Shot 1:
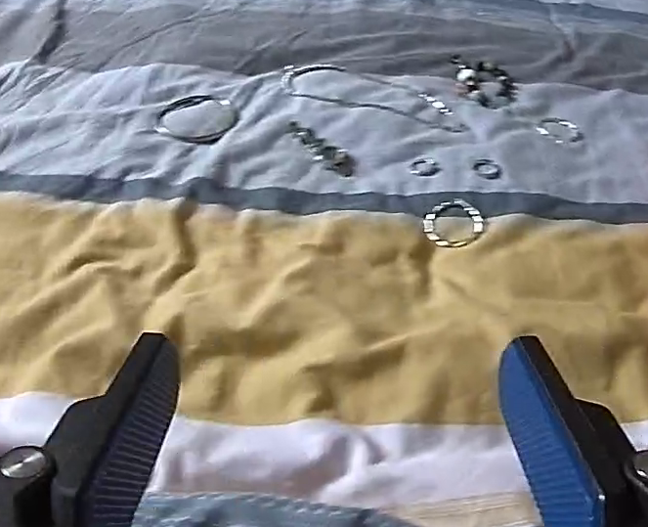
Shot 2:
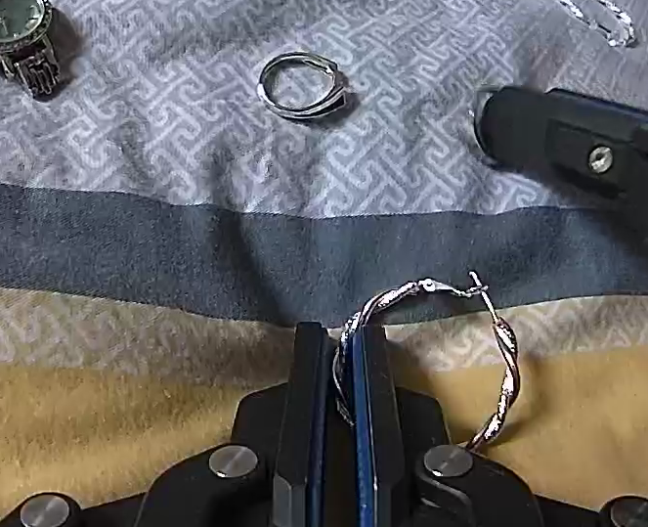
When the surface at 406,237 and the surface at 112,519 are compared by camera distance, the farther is the surface at 406,237.
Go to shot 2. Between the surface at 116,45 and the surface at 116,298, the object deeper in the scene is the surface at 116,45.
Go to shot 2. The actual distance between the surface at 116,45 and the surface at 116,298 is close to 0.061 m.
